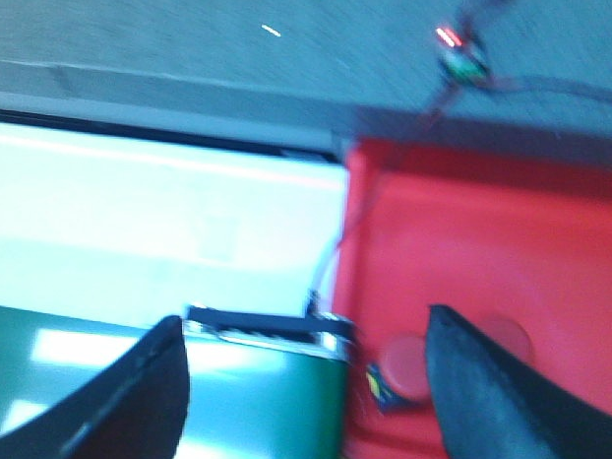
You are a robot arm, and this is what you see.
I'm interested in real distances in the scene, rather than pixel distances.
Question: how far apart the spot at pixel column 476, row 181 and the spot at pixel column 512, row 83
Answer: 3.6 inches.

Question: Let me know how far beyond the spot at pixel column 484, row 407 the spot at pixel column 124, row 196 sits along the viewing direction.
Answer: 13.7 inches.

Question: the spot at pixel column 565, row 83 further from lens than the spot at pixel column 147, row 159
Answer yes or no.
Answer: No.

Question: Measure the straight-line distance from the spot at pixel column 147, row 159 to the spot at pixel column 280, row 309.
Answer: 7.6 inches.

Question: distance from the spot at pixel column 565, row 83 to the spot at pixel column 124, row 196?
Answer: 14.6 inches.

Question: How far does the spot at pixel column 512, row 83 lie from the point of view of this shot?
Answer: 14.3 inches.

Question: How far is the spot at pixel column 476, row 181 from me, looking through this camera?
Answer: 16.7 inches.

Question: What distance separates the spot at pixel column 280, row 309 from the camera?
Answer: 15.1 inches.

